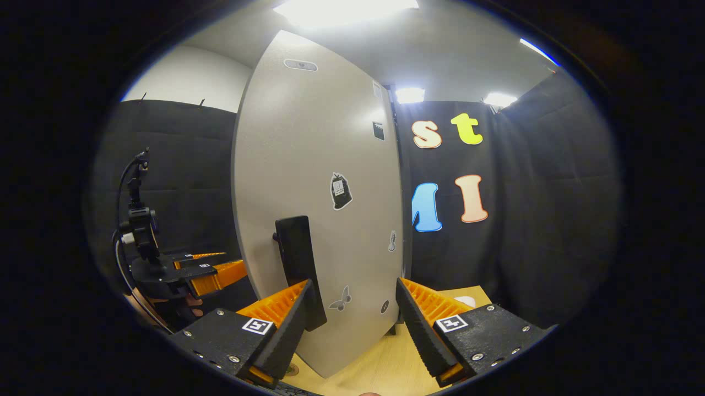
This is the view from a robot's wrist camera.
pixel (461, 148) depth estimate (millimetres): 850
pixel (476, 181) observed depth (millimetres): 803
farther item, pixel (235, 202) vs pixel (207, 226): pixel (207, 226)
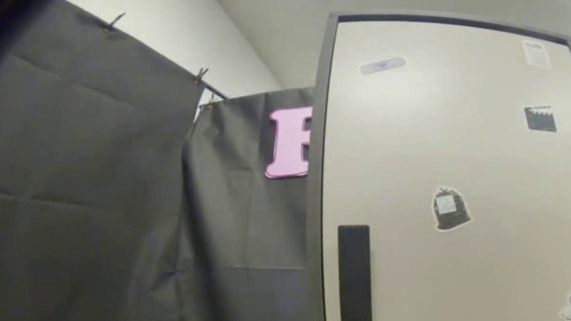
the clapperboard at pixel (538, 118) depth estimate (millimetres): 305
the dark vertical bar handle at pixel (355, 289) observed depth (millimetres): 292
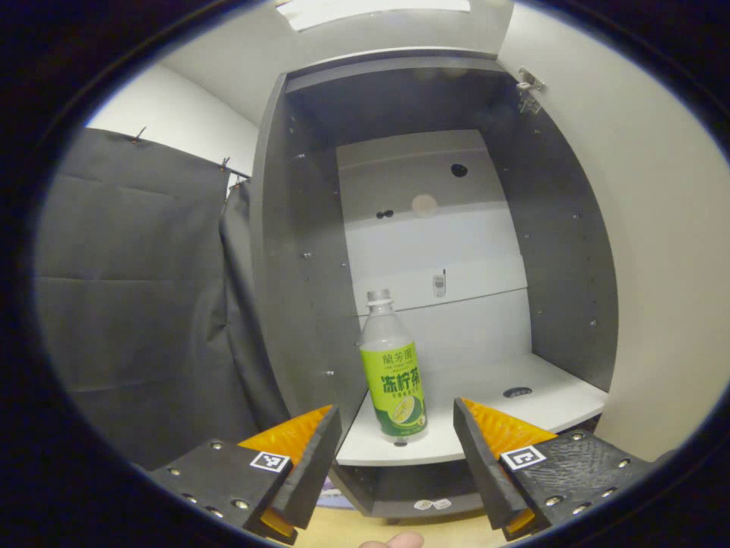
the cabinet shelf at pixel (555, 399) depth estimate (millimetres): 223
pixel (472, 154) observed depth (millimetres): 469
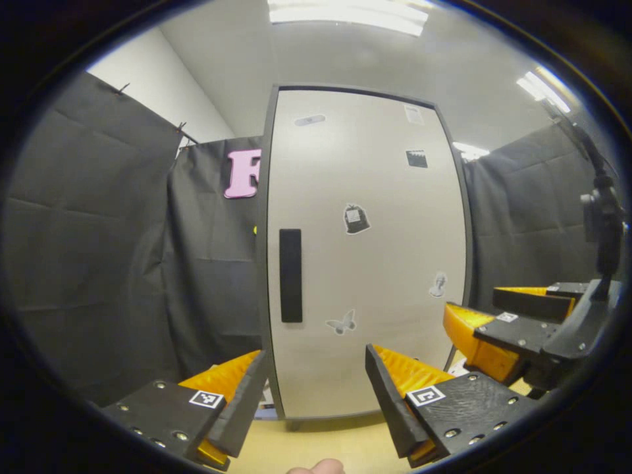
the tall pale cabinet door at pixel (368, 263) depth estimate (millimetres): 340
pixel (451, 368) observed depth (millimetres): 489
